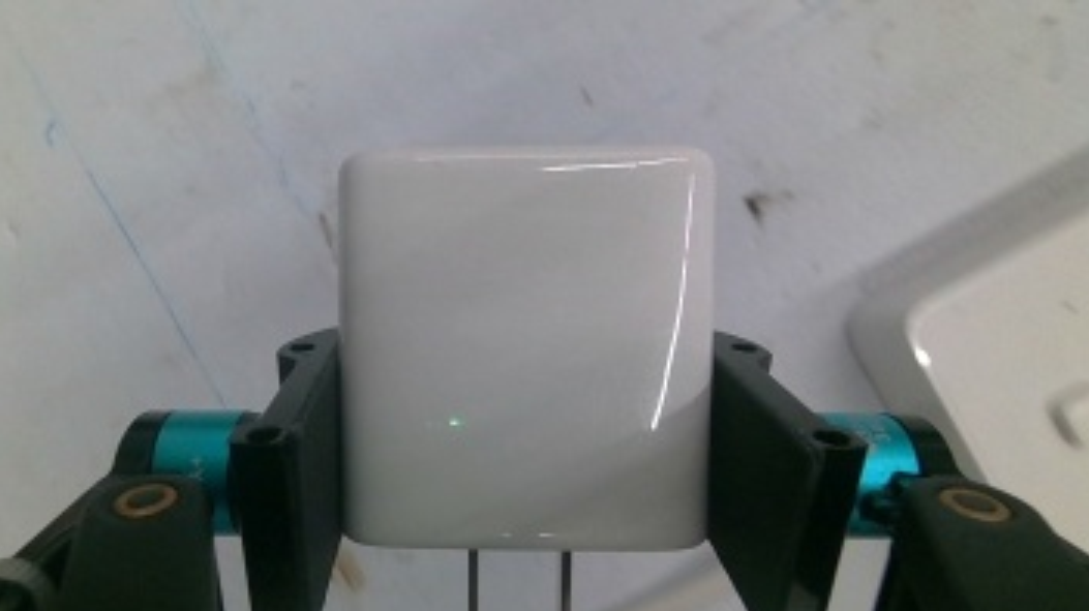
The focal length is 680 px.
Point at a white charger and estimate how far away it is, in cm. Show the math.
Position in the image: (525, 255)
Edge pixels: (525, 150), (525, 547)
Size in the image = 547 - 150 = 397 px
True size ≈ 5.5 cm
Depth = focal length * true size / size in the image = 680 * 5.5 / 397 = 9.4 cm
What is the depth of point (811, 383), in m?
0.200
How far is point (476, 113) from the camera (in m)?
0.205
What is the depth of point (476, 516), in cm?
9.5
